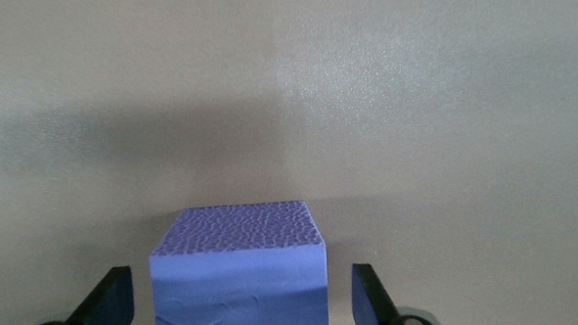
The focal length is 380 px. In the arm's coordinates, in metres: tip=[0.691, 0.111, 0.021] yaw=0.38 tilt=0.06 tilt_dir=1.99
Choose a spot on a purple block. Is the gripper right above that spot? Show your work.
Purple block: at (240, 291)
Spot straight below the gripper: (242, 272)
Offset right in the image ≈ 0.001 m
Offset up in the image ≈ 0.006 m (measured in the arm's xy plane; from this camera angle, the point appears below the landing spot)
Image right, in the arm's axes = (cos(yaw), sin(yaw)) = (cos(0.38), sin(0.38)) = (0.929, 0.371)
Image up, in the arm's axes = (-sin(yaw), cos(yaw)) = (-0.371, 0.929)
Move = offset right × image right + offset up × image up = 0.001 × (0.929, 0.371) + 0.006 × (-0.371, 0.929) = (-0.001, 0.006) m
Target = tip + move = (0.691, 0.111) + (-0.001, 0.006) = (0.690, 0.117) m
Length of the move = √((-0.001)² + 0.006²) = 0.006 m
Lined up (within 0.02 m)? 0.006 < 0.02, so yes
